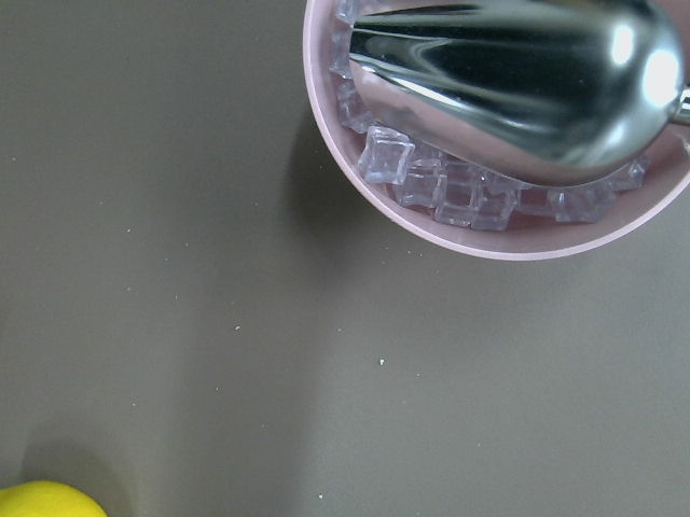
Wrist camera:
Question: Tell me how far into the scene point 589,85 sits, measured from the camera. In centimeters, please. Digits only.
Answer: 21.3

Question: camera-to-point 108,319 minus camera-to-point 359,169? In centimeters, please. Digits only.
Answer: 7.4

Question: Is point 136,362 in excess of 80 centimeters from the lens? (yes/no)
Answer: No.

Question: Point 411,157 vs point 61,46, which is nearer the lens?
Answer: point 411,157

Question: 77 centimeters — is point 347,248 closer than that to the camera? (yes/no)
Answer: Yes.

Question: What is the Euclidean distance between point 359,169 and point 411,157? In centimeters, please. Digits only.
Answer: 2.8

